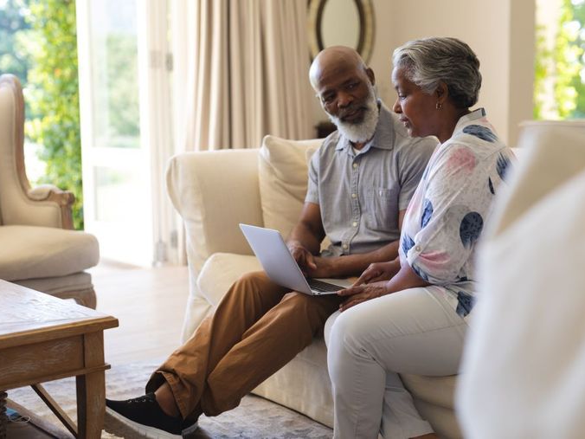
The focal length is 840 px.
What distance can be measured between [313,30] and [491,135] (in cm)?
374

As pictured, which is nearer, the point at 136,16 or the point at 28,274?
the point at 28,274

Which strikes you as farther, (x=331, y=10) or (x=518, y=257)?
(x=331, y=10)

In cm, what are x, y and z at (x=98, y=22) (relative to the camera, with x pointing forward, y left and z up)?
(552, 128, 129)

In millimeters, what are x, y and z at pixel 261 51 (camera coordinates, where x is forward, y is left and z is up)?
(5154, 188, 1026)

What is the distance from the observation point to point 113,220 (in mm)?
5733

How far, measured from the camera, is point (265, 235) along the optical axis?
6.99 ft

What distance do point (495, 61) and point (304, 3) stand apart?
4.08 ft

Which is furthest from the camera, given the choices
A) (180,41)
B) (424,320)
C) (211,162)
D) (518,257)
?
(180,41)

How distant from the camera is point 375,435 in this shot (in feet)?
6.34

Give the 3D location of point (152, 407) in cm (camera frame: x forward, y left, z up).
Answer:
(209, 35, -47)

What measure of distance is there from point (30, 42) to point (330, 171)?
5595mm

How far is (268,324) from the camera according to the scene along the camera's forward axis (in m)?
2.17

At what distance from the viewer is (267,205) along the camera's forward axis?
2.83 meters

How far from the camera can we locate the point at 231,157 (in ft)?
9.72

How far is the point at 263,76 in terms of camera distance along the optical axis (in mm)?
5189

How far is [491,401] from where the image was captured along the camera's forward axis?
0.59 meters

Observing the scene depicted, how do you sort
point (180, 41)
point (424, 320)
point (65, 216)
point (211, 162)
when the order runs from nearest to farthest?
point (424, 320) < point (211, 162) < point (65, 216) < point (180, 41)

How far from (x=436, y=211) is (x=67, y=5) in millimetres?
5885

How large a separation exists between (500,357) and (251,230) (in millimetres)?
1646

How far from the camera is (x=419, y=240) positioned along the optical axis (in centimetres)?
181

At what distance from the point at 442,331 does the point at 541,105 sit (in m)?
6.65

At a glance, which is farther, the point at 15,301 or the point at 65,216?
the point at 65,216
